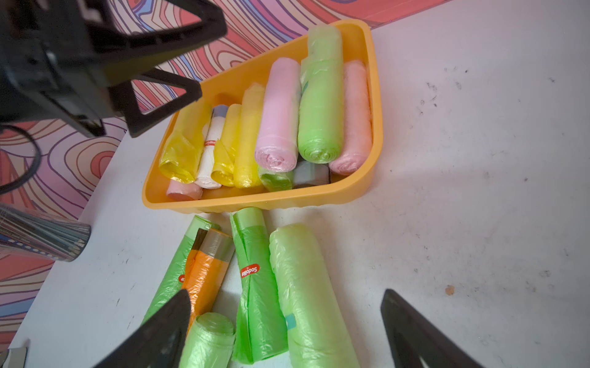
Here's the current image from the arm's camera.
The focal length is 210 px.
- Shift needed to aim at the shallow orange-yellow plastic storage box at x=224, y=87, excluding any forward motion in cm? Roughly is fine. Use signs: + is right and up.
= -12, +7
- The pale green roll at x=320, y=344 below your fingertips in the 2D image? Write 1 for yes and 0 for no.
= 1
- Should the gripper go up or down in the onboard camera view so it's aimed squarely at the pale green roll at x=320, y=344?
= down
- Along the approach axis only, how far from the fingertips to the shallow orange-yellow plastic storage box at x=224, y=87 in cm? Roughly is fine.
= 37
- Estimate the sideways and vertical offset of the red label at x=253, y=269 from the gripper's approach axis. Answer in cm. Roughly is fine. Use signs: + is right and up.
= -4, -9
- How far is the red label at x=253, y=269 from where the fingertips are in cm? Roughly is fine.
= 14
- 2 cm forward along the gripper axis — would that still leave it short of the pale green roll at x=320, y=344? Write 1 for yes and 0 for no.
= 1
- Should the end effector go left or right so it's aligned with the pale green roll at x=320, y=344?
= right
